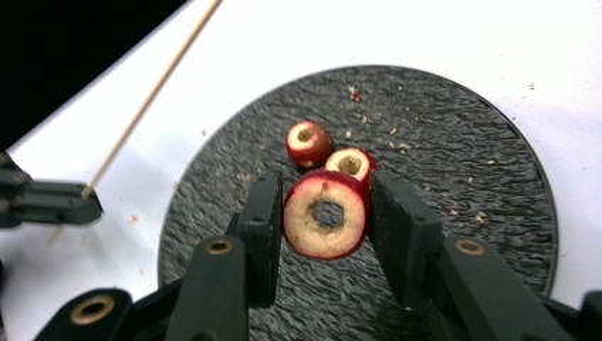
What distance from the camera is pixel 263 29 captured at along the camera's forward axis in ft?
1.12

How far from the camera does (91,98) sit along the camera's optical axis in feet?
1.33

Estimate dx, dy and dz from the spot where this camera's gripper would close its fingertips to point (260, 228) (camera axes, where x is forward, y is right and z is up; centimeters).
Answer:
(-4.3, -1.8, -0.6)

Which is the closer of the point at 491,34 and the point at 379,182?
the point at 379,182

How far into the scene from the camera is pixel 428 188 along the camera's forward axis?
0.537 feet

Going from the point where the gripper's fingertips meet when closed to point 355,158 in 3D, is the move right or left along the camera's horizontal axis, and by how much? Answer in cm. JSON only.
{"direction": "right", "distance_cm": 2.2}

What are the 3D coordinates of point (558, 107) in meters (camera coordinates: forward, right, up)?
(0.174, 0.147, 0.036)

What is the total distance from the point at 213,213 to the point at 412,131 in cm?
13.5

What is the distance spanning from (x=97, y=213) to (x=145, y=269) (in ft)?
0.16

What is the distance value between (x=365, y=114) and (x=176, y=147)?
0.17m

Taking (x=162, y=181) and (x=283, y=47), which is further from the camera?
(x=283, y=47)

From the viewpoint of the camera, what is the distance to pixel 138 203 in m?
0.26

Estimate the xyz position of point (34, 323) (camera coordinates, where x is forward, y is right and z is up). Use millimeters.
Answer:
(223, -193, -111)

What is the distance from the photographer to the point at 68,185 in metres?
0.20

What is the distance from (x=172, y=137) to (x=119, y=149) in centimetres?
6.5

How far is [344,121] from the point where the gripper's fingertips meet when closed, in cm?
10.6

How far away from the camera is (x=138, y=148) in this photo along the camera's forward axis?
0.30 m

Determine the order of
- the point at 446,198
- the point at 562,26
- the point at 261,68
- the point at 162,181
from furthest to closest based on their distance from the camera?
the point at 261,68
the point at 162,181
the point at 562,26
the point at 446,198

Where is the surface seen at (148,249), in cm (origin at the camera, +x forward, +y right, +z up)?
(22.4, -11.1, -5.8)

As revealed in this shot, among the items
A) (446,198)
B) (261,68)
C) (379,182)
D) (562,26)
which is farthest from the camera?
(261,68)

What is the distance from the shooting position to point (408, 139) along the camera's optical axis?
0.599 ft

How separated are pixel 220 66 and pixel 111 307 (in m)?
0.32

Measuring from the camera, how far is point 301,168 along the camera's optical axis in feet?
0.67

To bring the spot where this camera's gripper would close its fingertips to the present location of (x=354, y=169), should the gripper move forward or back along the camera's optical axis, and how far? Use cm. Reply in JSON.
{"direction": "forward", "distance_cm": 6.1}

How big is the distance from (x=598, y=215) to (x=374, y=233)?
4.86 inches

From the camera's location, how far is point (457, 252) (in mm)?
63

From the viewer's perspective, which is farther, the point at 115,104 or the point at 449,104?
the point at 115,104
